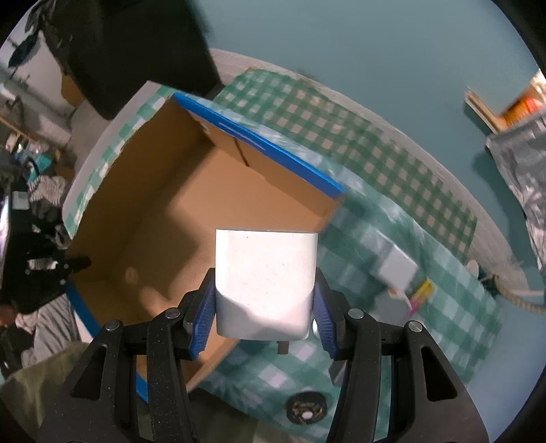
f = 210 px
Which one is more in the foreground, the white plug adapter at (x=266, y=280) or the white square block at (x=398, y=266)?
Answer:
The white plug adapter
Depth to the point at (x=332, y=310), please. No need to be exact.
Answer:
Approximately 0.08 meters
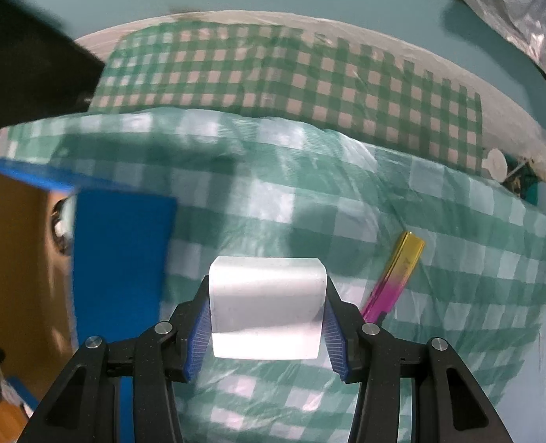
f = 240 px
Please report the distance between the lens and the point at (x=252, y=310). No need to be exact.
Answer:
Approximately 0.10 meters
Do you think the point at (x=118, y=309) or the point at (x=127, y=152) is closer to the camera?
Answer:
The point at (x=118, y=309)
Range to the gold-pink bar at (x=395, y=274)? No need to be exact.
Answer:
Approximately 0.17 meters
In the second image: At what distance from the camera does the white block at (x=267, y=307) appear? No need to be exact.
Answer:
Approximately 0.10 meters
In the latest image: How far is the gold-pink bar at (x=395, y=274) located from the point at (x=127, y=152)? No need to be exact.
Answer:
Approximately 0.25 meters
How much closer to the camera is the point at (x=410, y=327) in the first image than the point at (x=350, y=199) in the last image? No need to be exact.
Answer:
0.12 meters
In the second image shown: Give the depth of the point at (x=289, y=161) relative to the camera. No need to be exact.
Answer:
Approximately 0.18 meters
